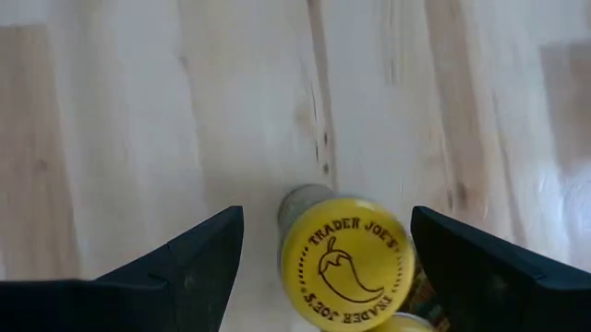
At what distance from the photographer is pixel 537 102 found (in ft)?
0.75

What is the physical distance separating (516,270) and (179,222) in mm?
194

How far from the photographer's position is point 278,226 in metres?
0.21

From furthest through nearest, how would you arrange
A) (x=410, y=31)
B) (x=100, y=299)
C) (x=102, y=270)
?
1. (x=410, y=31)
2. (x=102, y=270)
3. (x=100, y=299)

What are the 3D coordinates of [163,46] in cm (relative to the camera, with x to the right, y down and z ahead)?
(-9.6, -8.5, 20.6)

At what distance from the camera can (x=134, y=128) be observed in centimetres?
20.3

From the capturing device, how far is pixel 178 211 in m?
0.20

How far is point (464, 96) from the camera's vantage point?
0.737ft

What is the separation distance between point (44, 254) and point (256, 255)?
5.52 inches

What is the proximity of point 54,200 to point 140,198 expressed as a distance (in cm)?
5.6

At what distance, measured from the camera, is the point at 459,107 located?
224mm

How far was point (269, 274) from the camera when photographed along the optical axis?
0.688 ft

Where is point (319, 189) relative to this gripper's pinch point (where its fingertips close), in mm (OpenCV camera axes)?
(2, -4, 97)

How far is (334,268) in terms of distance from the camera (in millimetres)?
104

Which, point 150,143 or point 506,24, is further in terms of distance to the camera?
point 506,24

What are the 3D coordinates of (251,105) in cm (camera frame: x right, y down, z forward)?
(-3.5, -4.4, 21.0)

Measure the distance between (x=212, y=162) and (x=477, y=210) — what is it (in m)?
0.20

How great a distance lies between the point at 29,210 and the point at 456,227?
25.2 cm

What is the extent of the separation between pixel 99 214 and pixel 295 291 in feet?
0.54

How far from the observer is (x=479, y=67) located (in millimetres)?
226

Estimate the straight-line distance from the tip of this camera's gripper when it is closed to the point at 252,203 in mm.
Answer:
110

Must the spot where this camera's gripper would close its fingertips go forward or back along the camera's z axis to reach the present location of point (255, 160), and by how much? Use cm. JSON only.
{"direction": "forward", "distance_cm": 10.1}

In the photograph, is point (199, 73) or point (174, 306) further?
point (199, 73)

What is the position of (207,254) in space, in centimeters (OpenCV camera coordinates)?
(-2.4, 2.2, 7.4)

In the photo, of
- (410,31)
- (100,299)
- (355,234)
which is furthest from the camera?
(410,31)

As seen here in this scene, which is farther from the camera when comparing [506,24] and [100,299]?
[506,24]

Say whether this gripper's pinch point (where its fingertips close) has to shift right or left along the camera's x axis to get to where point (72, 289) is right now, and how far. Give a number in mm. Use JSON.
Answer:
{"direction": "left", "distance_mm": 39}
